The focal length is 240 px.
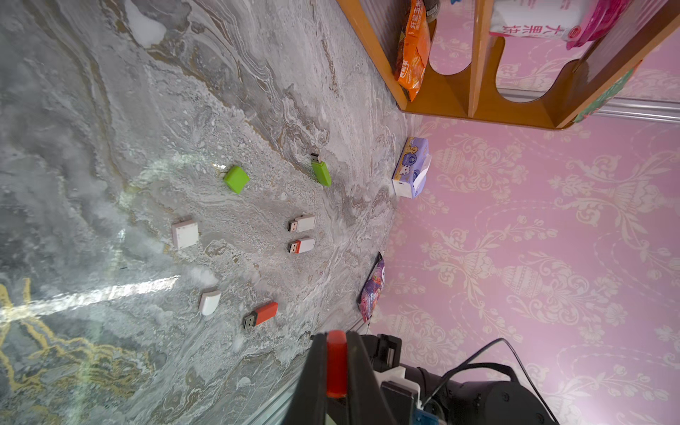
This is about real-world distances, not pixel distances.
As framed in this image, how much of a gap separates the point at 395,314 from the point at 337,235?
53.4 cm

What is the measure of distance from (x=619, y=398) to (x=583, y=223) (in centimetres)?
40.6

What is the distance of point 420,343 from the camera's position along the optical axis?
31.33 inches

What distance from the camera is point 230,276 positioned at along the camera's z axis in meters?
0.247

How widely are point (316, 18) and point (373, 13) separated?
11.5 centimetres

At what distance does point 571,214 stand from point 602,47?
1.609 ft

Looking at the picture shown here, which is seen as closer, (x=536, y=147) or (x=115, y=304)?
(x=115, y=304)

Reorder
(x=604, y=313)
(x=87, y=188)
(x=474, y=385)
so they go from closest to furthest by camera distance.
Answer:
(x=87, y=188)
(x=474, y=385)
(x=604, y=313)

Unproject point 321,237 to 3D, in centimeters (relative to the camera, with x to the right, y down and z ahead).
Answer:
(-2.6, 4.4, 39.4)

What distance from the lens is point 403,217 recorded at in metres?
0.841

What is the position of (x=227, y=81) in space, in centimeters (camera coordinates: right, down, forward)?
(-8.8, -9.5, 19.1)

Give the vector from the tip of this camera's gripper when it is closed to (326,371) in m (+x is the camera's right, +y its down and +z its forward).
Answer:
(-0.003, -0.002, -0.019)

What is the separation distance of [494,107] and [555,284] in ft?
1.712

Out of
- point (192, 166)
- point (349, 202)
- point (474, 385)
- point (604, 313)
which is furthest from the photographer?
point (604, 313)

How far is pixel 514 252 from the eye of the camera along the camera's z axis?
2.281ft

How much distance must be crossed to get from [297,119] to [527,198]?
0.731 meters

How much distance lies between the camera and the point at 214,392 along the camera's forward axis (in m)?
0.272

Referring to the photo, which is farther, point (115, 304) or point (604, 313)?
point (604, 313)

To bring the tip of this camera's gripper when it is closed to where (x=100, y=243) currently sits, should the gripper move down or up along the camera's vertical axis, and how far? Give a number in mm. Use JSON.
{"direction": "up", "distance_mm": 30}

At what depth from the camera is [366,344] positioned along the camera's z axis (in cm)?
26.5

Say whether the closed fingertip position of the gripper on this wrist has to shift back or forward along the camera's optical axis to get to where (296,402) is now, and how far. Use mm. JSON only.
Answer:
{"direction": "back", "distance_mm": 33}

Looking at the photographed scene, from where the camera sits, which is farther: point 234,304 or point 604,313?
point 604,313

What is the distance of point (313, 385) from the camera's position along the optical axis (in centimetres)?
6.7

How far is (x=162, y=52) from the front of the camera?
0.494 ft

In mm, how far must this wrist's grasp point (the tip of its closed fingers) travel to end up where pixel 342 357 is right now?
11

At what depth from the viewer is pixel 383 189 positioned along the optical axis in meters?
0.612

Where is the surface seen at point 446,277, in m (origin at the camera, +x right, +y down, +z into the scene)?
(0.354, 0.207, 0.771)
